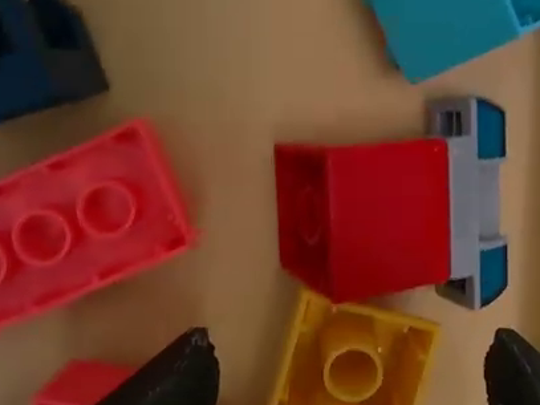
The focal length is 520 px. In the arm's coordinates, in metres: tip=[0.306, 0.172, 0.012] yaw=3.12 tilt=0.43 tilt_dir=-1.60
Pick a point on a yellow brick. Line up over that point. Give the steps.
Yellow brick: pixel (352, 371)
Where the gripper would land: (349, 322)
Gap right in the picture ≈ 0.001 m
Gap up in the picture ≈ -0.012 m
Picture right, in the arm's axes = (cos(yaw), sin(yaw)) = (cos(3.12), sin(3.12)) = (-1.000, 0.022)
Picture up, in the arm's axes = (-sin(yaw), cos(yaw)) = (-0.022, -1.000)
Move = gap right · picture right + gap up · picture up = 0.001 · (-1.000, 0.022) + (-0.012) · (-0.022, -1.000) = (-0.001, 0.012) m
Goal = tip + move = (0.306, 0.172) + (-0.001, 0.012) = (0.305, 0.184) m
Length of the move = √((-0.001)² + 0.012²) = 0.012 m
Lined up to begin with (within 0.02 m)? 0.012 < 0.02, so yes
